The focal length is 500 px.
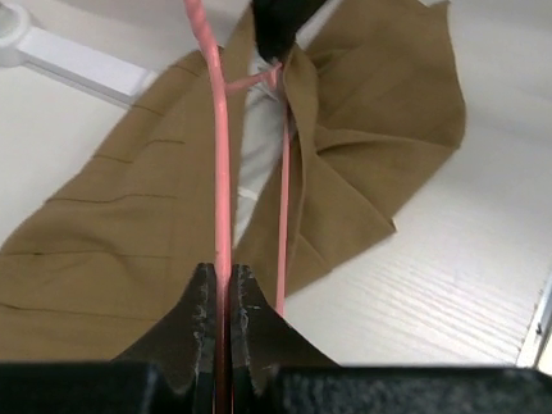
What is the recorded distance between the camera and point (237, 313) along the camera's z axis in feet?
0.339

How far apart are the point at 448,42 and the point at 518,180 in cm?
12.4

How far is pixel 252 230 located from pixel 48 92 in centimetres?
25.6

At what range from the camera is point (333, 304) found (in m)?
0.349

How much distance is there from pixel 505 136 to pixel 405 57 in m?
0.097

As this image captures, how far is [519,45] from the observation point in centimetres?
42.7

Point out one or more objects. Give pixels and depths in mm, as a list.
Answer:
- skirt (99, 254): 324 mm

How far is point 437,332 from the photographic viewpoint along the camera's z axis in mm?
336

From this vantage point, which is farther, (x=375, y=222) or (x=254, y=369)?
(x=375, y=222)

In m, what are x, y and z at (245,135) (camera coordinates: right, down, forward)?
(-0.024, -0.054, 0.382)

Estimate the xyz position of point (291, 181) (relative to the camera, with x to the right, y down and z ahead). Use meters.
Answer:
(0.010, -0.018, 0.359)

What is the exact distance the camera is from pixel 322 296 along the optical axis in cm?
35.2

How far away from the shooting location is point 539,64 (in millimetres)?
418

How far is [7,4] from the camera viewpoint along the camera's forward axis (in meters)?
0.467

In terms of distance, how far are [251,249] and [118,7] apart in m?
0.308

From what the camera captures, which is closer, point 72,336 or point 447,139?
point 72,336

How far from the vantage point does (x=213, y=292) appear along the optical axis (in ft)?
0.382

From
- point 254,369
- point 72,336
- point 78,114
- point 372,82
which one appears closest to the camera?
point 254,369
